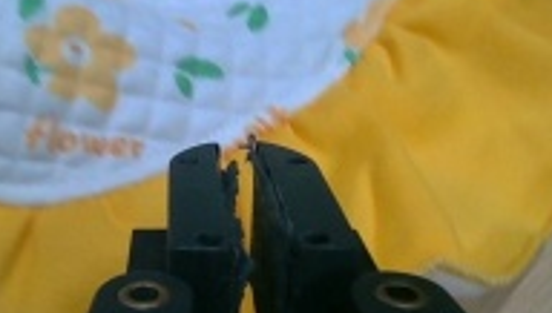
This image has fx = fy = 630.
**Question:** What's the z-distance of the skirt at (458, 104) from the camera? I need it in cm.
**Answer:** 20.7 centimetres

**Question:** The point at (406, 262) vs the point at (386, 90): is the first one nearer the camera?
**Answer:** yes

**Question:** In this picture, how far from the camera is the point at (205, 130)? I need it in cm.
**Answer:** 17.5 centimetres

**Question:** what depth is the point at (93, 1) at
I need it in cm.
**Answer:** 17.3 centimetres

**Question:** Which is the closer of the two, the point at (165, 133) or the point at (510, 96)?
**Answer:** the point at (165, 133)

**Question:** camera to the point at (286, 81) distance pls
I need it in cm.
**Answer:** 19.0 centimetres

